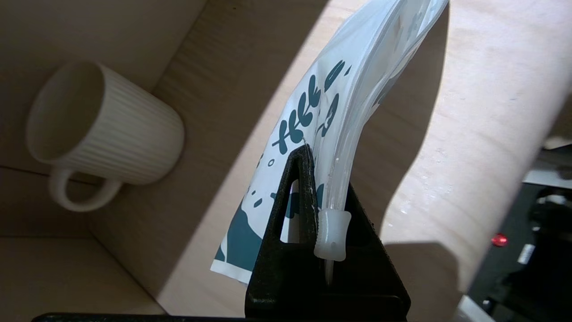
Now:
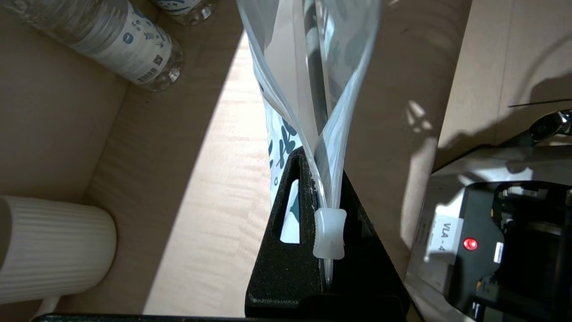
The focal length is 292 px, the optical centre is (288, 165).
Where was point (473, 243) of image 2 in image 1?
[503, 240]
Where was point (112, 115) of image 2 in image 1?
[193, 17]
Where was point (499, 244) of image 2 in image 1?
[529, 246]
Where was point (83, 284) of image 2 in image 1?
[148, 175]
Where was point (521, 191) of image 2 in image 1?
[561, 201]
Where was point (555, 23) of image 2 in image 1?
out of view
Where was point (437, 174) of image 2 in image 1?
hidden
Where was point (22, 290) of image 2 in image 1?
[101, 160]
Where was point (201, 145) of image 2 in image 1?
[293, 59]
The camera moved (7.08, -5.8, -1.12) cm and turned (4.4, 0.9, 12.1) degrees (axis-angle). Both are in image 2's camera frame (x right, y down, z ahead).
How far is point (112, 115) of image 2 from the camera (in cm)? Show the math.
Same point in image 1: (193, 17)
Lens distortion: small
Corrected for the turn = (193, 17) rotated by (-4.4, -0.9, -12.1) degrees = (165, 66)
Parallax in x = 165 − 112 = 53 px
Pixels from centre = 165 − 288 = -123 px
Depth = (focal length × move right − pixels from centre × move ahead) / parallax = (292 × 7.08 − (-123) × (-1.12)) / 53 = (2067.36 − 137.76) / 53 = 1929.6 / 53 = 36.4 cm
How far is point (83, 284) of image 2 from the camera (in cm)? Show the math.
Same point in image 1: (148, 175)
Lens distortion: small
Corrected for the turn = (148, 175) rotated by (-4.4, -0.9, -12.1) degrees = (149, 228)
Parallax in x = 149 − 83 = 66 px
Pixels from centre = 149 − 288 = -139 px
Depth = (focal length × move right − pixels from centre × move ahead) / parallax = (292 × 7.08 − (-139) × (-1.12)) / 66 = (2067.36 − 155.68) / 66 = 1911.68 / 66 = 29.0 cm
